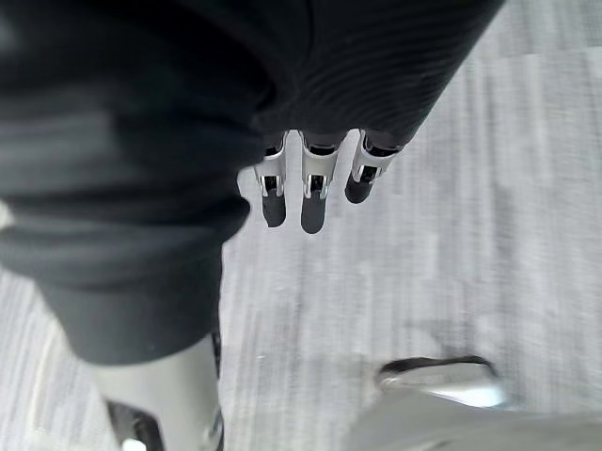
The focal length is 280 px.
> From the surface at <360, 163>, how far is the surface at <397, 361>? A rough figure will do.
452 mm
> How far does the surface at <338, 407> lie from the point of view of this shot? A rough figure will do.
496 mm
> The surface at <360, 163> vs the surface at <387, 364>: is the first one nearer the camera?
yes
> Let me know whether the surface at <397, 361> is farther from the camera than 600 mm.
no
> Could you check if the surface at <394, 335> is closer to the camera than 300 mm?
no
